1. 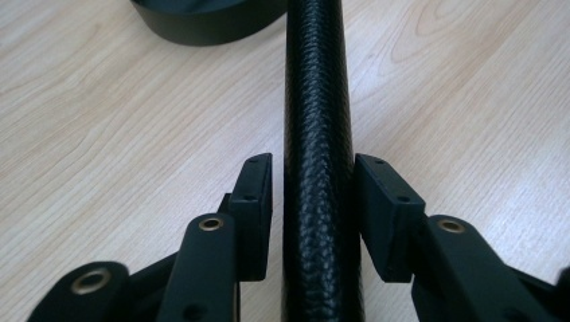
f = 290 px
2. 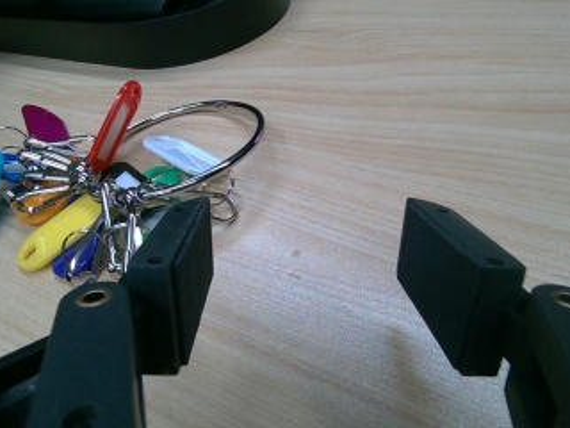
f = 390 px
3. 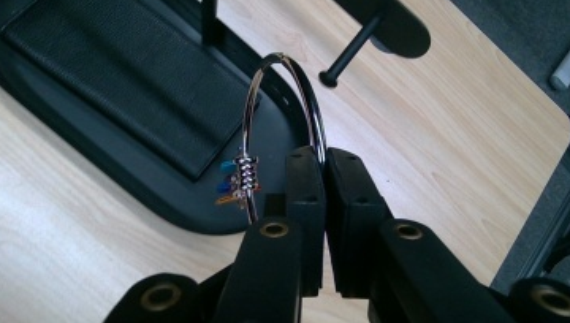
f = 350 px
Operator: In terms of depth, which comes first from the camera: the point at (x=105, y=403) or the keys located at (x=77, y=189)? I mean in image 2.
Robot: The point at (x=105, y=403), it seems.
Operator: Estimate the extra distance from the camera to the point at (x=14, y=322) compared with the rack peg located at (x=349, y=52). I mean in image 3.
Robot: It's 12.1 centimetres farther away.
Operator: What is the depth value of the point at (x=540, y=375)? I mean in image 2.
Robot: Somewhere near 6.4 centimetres.
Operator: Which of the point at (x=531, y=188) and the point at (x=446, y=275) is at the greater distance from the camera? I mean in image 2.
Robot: The point at (x=531, y=188) is deeper.
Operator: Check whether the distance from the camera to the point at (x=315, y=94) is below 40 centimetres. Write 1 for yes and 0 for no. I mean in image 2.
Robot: 1
